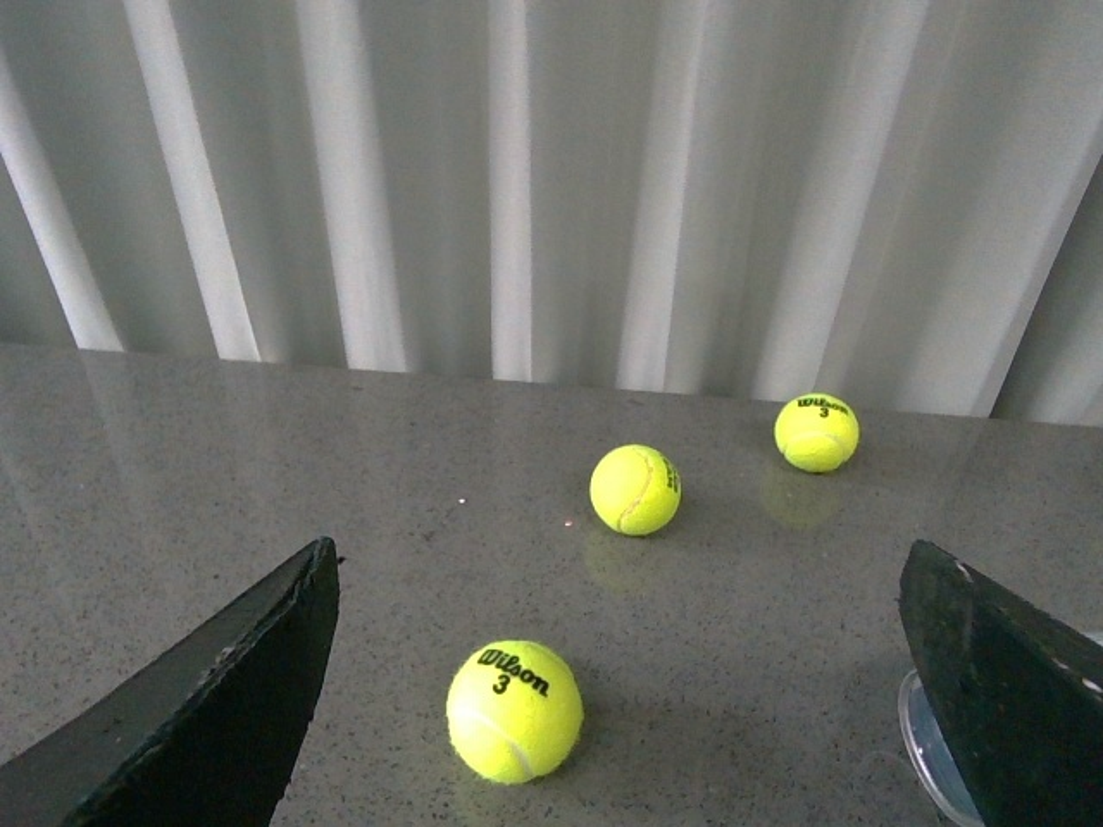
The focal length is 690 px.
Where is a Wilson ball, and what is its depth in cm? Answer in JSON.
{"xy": [514, 710], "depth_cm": 32.7}
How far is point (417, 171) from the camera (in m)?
0.626
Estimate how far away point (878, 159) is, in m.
0.573
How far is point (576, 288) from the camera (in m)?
0.674
